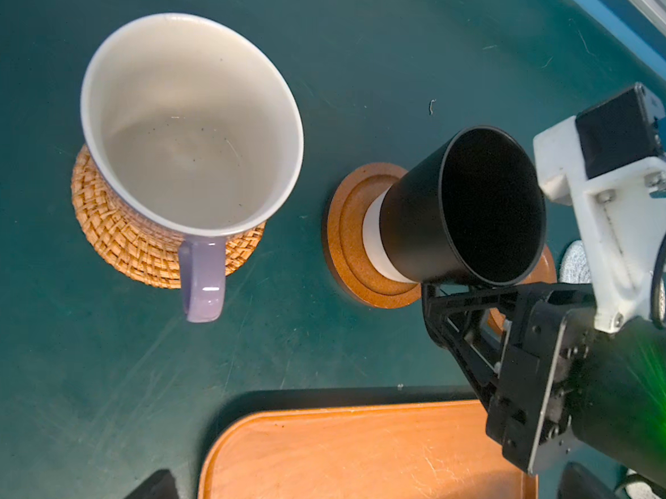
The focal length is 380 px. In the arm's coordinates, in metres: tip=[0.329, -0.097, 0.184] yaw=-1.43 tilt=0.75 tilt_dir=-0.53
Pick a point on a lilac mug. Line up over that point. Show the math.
Lilac mug: at (187, 124)
Going straight down, the gripper lands at: (224, 373)
Offset right in the picture ≈ -0.029 m
Offset up in the picture ≈ 0.139 m
Picture right, in the arm's axes = (cos(yaw), sin(yaw)) = (cos(-1.43), sin(-1.43)) = (0.140, -0.990)
Picture up, in the arm's axes = (-sin(yaw), cos(yaw)) = (0.990, 0.140)
Move = offset right * picture right + offset up * picture up = -0.029 * (0.140, -0.990) + 0.139 * (0.990, 0.140) = (0.134, 0.048) m
Goal = tip + move = (0.329, -0.097) + (0.134, 0.048) = (0.463, -0.049) m
Distance to move = sqrt(0.134^2 + 0.048^2) = 0.142 m
Already lined up (within 0.02 m)? 0.142 >= 0.02, so no
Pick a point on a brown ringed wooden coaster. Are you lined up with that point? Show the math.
Brown ringed wooden coaster: at (350, 237)
Going straight down, the gripper lands at: (224, 373)
Offset right in the picture ≈ 0.084 m
Offset up in the picture ≈ 0.086 m
Picture right, in the arm's axes = (cos(yaw), sin(yaw)) = (cos(-1.43), sin(-1.43)) = (0.140, -0.990)
Picture up, in the arm's axes = (-sin(yaw), cos(yaw)) = (0.990, 0.140)
Move = offset right * picture right + offset up * picture up = 0.084 * (0.140, -0.990) + 0.086 * (0.990, 0.140) = (0.097, -0.071) m
Goal = tip + move = (0.329, -0.097) + (0.097, -0.071) = (0.426, -0.168) m
Distance to move = sqrt(0.097^2 + (-0.071)^2) = 0.120 m
Lined up (within 0.02 m)? 0.120 >= 0.02, so no
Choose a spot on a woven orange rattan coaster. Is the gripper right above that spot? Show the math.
Woven orange rattan coaster: at (122, 237)
Going straight down, the gripper lands at: (224, 373)
Offset right in the picture ≈ -0.058 m
Offset up in the picture ≈ 0.077 m
Picture right, in the arm's axes = (cos(yaw), sin(yaw)) = (cos(-1.43), sin(-1.43)) = (0.140, -0.990)
Picture up, in the arm's axes = (-sin(yaw), cos(yaw)) = (0.990, 0.140)
Move = offset right * picture right + offset up * picture up = -0.058 * (0.140, -0.990) + 0.077 * (0.990, 0.140) = (0.068, 0.068) m
Goal = tip + move = (0.329, -0.097) + (0.068, 0.068) = (0.397, -0.029) m
Distance to move = sqrt(0.068^2 + 0.068^2) = 0.096 m
Lined up (within 0.02 m)? 0.096 >= 0.02, so no
